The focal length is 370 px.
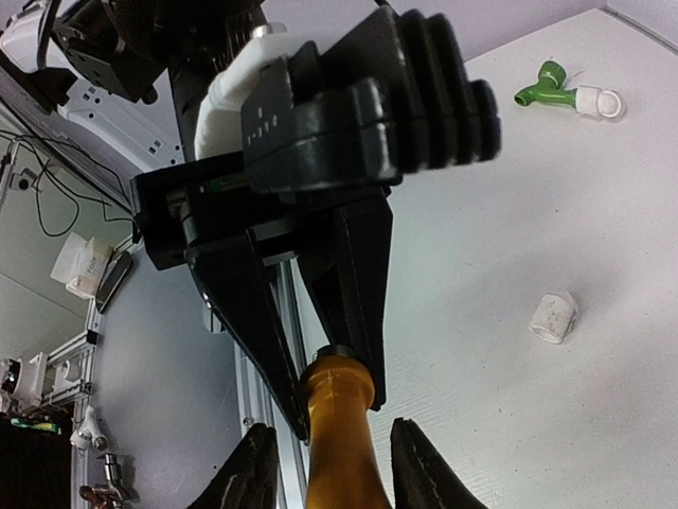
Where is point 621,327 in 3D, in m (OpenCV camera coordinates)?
(0.266, 0.066, 0.258)

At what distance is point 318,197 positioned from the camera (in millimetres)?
120

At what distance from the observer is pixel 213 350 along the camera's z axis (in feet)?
1.574

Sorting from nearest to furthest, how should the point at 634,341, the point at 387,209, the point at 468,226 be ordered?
the point at 387,209, the point at 634,341, the point at 468,226

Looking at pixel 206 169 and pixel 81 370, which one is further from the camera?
pixel 81 370

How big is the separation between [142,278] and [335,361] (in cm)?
67.6

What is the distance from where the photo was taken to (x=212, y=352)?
1.569 feet

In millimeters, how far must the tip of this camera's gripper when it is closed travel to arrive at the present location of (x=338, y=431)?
2

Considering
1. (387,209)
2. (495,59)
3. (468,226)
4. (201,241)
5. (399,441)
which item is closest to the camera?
(399,441)

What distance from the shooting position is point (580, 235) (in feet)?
1.045

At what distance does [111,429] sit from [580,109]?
34.05 inches

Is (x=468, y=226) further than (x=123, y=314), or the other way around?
(x=123, y=314)

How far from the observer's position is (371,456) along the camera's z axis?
0.288ft

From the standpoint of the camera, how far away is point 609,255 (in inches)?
11.54

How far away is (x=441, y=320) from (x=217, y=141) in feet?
1.011

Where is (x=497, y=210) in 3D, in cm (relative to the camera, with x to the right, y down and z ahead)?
(18.8, -5.1, 38.3)

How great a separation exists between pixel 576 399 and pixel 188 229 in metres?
0.325

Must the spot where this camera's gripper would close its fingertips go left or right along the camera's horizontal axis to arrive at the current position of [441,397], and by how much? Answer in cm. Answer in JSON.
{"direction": "right", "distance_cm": 10.2}

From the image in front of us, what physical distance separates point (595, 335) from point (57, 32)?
463 millimetres

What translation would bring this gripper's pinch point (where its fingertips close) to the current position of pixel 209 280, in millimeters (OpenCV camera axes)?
(-39, -44, 12)

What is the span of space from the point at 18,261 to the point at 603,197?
6.140 ft

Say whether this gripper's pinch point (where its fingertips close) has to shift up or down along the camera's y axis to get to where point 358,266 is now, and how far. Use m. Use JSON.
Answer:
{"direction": "up", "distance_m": 0.047}

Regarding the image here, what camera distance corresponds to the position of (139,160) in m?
0.378

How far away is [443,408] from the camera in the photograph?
311 mm

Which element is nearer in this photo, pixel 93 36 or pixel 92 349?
pixel 93 36

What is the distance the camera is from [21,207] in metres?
1.045

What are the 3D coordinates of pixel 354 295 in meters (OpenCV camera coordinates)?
(0.008, 0.014, 0.128)
